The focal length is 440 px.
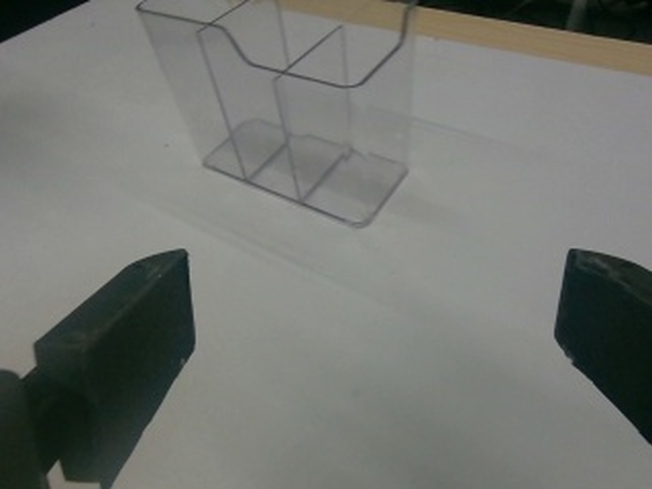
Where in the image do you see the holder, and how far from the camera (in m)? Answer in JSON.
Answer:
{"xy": [294, 111], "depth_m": 0.203}

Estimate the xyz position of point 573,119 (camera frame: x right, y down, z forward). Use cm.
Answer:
(16.1, -8.2, 28.4)

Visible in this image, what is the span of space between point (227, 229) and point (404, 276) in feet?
0.34

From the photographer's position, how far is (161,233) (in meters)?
0.26

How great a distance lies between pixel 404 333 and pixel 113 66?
366 millimetres

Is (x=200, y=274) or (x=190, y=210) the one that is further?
(x=190, y=210)

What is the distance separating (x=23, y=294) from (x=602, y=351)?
26.7 centimetres

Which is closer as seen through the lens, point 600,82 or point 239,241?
point 239,241

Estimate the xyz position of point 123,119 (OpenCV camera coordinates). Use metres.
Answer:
(-0.157, -0.097, 0.343)

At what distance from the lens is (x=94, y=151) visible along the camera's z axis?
0.32 meters

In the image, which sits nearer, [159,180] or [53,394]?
[53,394]

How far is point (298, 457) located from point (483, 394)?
0.259ft

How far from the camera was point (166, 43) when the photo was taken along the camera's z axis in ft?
0.73

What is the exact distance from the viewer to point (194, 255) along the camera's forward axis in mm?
245

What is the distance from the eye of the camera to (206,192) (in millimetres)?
277

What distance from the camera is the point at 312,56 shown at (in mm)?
211

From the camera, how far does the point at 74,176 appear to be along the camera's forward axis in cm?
30.3

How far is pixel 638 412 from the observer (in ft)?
0.24
